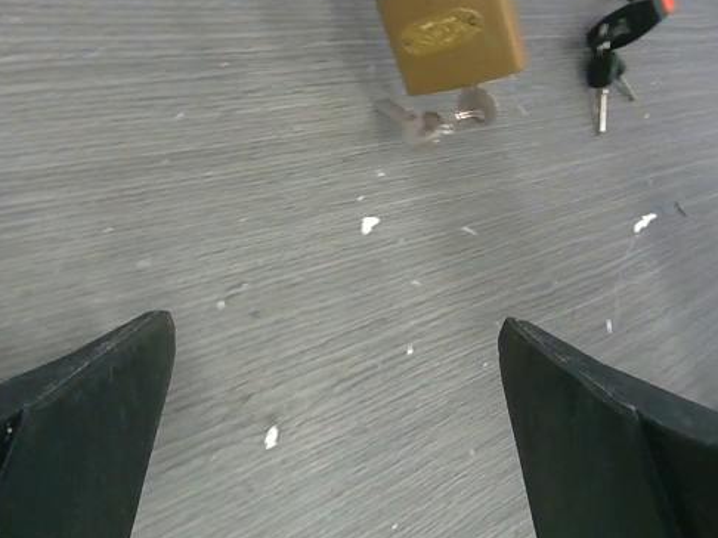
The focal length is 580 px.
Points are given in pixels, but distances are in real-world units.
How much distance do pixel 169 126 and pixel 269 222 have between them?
0.183 feet

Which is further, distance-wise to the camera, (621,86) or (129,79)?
(621,86)

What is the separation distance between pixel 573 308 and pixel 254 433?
0.21 metres

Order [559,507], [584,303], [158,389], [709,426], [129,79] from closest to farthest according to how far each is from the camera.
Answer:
[709,426]
[559,507]
[158,389]
[129,79]
[584,303]

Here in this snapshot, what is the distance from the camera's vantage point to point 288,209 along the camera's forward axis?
25.3 centimetres

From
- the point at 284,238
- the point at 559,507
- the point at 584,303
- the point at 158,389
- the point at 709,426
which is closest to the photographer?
the point at 709,426

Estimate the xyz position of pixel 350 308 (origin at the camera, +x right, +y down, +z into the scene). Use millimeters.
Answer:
(-4, 18, 262)

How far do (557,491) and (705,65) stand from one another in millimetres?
517

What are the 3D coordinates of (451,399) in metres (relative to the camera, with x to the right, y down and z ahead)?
(0.045, 0.064, 0.286)

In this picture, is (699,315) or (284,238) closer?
(284,238)

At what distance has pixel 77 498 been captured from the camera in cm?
9.4

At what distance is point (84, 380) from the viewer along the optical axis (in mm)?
97

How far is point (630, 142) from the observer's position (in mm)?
413

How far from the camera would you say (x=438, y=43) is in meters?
0.24

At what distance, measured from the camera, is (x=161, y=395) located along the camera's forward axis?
0.451 feet

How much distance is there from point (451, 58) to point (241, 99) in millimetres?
91

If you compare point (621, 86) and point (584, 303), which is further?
point (621, 86)

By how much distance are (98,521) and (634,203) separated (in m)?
0.39

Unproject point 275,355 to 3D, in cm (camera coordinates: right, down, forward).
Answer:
(-3.4, 3.5, 23.8)

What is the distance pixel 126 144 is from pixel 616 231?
0.31 m

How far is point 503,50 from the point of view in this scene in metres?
0.22

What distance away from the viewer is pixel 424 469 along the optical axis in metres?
0.27

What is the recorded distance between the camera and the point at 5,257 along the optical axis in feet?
0.62
